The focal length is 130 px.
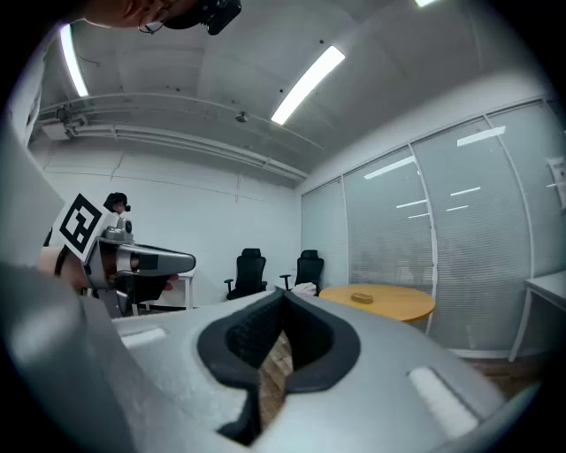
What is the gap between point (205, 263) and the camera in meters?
2.094

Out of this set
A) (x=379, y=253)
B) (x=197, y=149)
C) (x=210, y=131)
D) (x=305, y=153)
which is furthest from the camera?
(x=305, y=153)

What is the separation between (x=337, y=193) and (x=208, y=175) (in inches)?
96.13

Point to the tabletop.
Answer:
[399, 304]

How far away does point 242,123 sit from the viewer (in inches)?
85.60

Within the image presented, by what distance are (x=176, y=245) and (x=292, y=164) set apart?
2.990 metres

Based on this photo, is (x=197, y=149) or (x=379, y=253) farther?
(x=197, y=149)

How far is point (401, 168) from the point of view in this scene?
127.8 cm

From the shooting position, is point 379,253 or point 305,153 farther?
point 305,153

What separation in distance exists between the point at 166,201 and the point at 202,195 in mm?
674

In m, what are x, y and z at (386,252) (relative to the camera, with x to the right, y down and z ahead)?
(1.251, 0.338, 1.375)

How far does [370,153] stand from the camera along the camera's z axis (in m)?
1.650

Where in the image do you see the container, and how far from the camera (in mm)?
[361, 299], 869 mm

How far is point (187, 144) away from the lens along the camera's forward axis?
1.784 m

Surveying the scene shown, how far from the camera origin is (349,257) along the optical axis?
5.977 feet

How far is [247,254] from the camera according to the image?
7.757 ft

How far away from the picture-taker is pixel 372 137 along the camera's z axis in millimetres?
1607

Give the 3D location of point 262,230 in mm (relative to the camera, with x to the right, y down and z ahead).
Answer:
(-448, 115, 2709)

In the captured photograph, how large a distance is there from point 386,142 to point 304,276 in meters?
2.481
